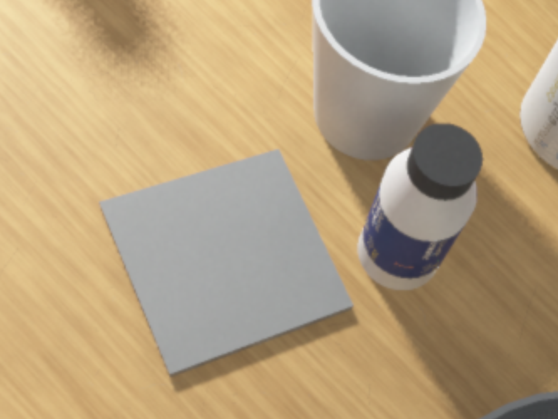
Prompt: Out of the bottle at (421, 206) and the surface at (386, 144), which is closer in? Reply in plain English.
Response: The bottle at (421, 206) is in front.

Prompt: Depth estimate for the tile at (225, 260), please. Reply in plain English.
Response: Roughly 45.4 centimetres from the viewpoint.

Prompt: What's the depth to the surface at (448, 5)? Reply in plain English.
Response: 45.7 centimetres, roughly.

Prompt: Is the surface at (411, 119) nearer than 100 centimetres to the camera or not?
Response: yes

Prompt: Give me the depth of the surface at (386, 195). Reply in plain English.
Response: About 40.8 centimetres.

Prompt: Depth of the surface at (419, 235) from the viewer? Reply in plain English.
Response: 40.8 centimetres, roughly.

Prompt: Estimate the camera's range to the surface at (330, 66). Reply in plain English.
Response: 43.1 centimetres from the camera.

